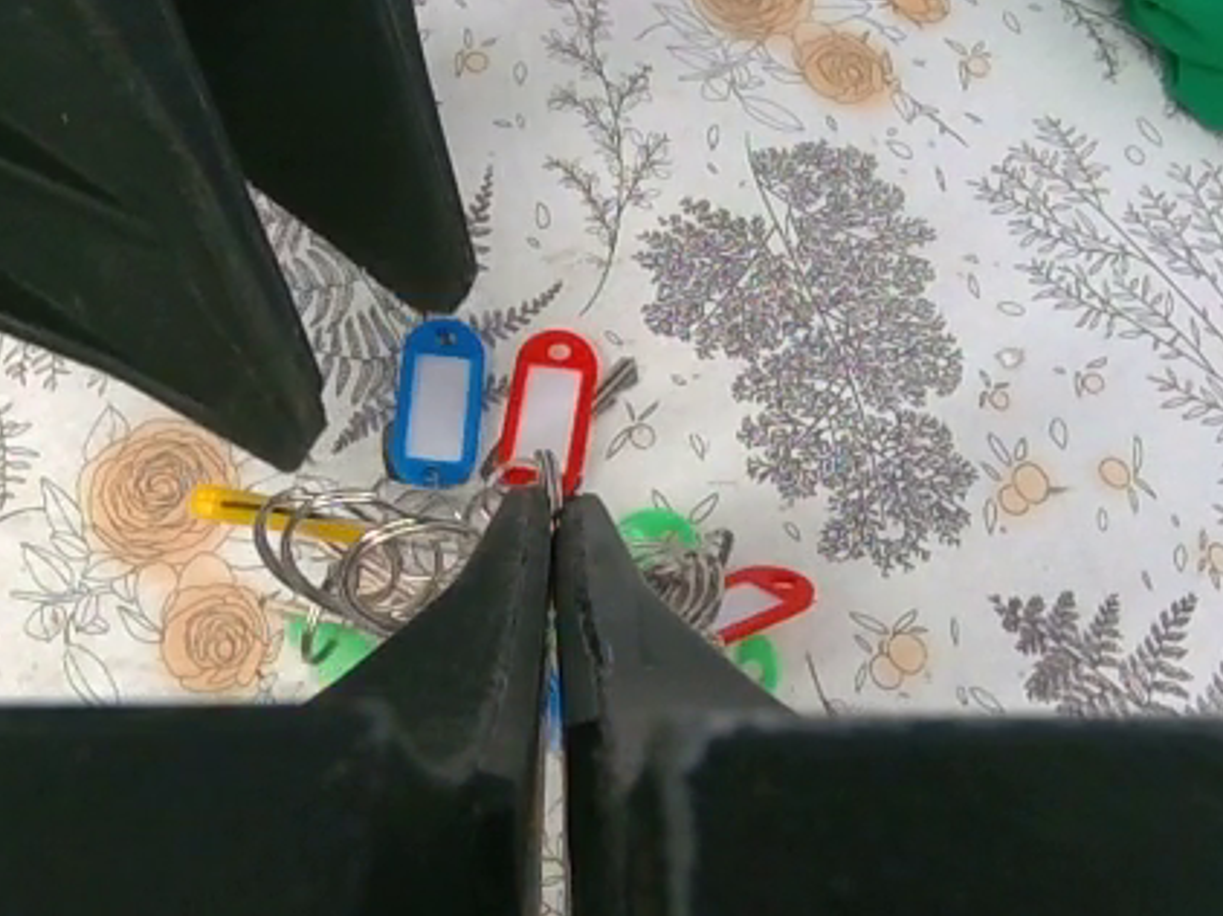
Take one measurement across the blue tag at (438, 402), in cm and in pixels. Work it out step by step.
Physical size ≈ 2.3 cm
Edge pixels: (397, 398), (483, 408)
Size in pixels = √((483 − 397)² + (408 − 398)²) = 87 px
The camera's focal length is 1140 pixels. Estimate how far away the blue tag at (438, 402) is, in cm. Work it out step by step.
Distance = focal length × physical size ÷ size in pixels = 1140 × 2.3 ÷ 87 = 30.1 cm
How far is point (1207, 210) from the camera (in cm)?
33.9
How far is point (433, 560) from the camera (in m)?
0.283
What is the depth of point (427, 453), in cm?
29.4
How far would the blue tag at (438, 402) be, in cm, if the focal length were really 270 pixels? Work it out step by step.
Distance = focal length × physical size ÷ size in pixels = 270 × 2.3 ÷ 87 = 7.1 cm
